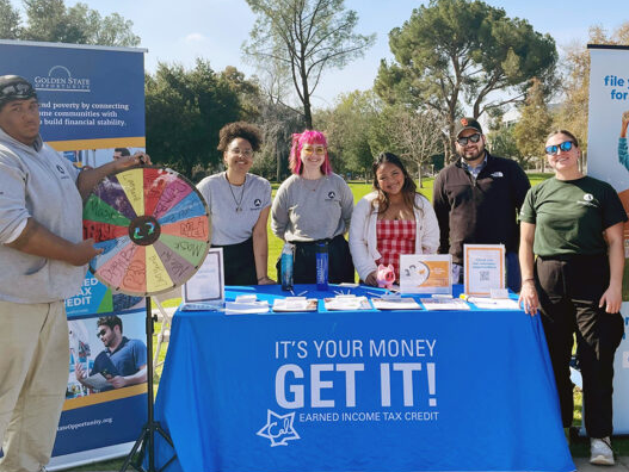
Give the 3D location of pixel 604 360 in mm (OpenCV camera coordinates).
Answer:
(1539, 662, 3191)

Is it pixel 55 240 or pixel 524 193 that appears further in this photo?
pixel 524 193

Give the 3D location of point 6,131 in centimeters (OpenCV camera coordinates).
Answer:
(-130, -44, 262)

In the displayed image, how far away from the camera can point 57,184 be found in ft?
8.93

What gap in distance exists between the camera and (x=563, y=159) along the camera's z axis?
3115mm

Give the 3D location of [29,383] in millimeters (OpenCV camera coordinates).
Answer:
(-1324, 685, 2879)

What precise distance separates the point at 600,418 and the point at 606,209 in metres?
1.13

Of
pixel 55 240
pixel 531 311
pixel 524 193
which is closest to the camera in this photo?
pixel 55 240

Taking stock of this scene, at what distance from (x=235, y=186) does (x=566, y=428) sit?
2.54 m

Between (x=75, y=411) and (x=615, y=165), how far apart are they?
11.2ft

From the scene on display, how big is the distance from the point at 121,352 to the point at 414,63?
41549 mm

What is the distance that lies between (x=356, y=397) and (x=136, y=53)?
224 cm

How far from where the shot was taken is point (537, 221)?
3249mm

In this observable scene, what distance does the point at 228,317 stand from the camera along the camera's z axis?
3043 millimetres

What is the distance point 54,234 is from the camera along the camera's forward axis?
2583 mm

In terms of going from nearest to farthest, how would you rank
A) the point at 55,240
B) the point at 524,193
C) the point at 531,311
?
1. the point at 55,240
2. the point at 531,311
3. the point at 524,193

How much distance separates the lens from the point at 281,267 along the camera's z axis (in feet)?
12.1

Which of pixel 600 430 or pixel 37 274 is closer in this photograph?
pixel 37 274

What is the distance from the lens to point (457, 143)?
404cm

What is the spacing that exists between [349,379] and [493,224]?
1.50 meters

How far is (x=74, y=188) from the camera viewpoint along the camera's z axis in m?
2.82

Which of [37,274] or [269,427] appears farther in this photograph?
[269,427]

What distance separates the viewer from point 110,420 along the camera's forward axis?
3537 mm
